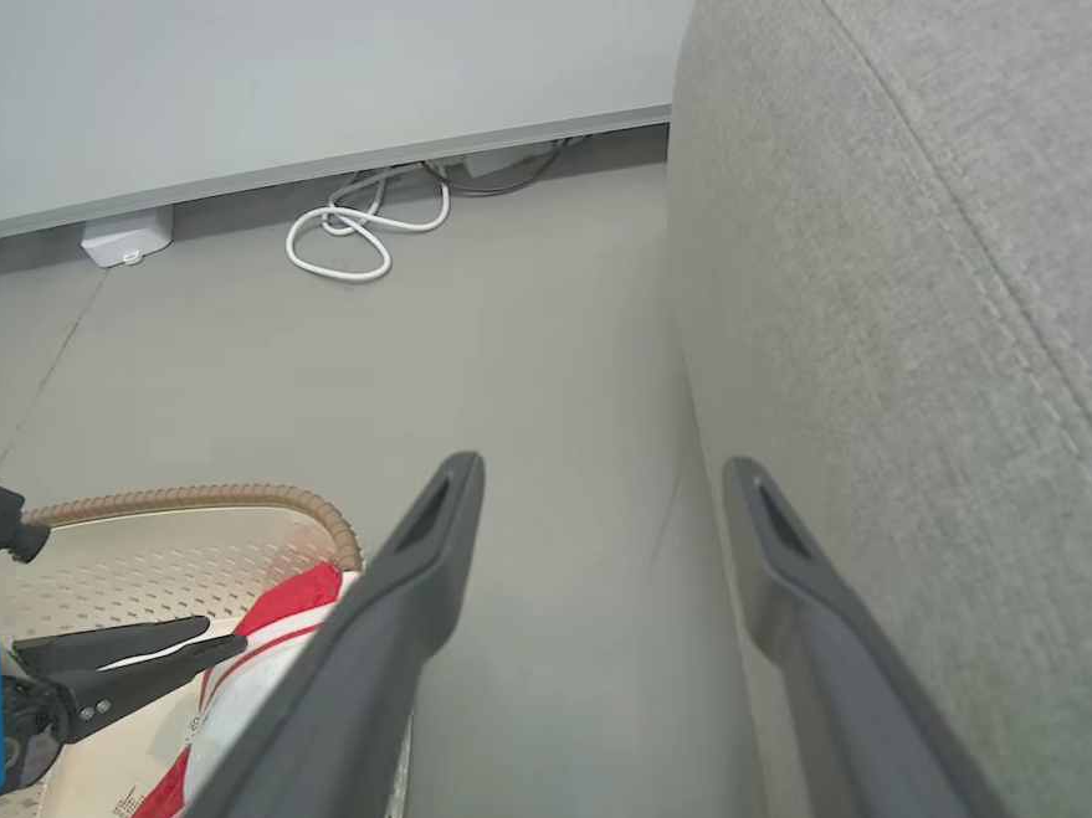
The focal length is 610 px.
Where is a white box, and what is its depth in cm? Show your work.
Position in the image: (127, 235)
Opposite edges: (83, 248), (172, 230)
Apparent size = √((172 − 83)² + (248 − 230)²) = 91 px
True size ≈ 10.1 cm
Depth = focal length × true size / apparent size = 610 × 10.1 / 91 = 67.7 cm
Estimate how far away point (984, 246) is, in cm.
13.1
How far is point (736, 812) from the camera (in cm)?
35.7
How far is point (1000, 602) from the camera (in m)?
0.111
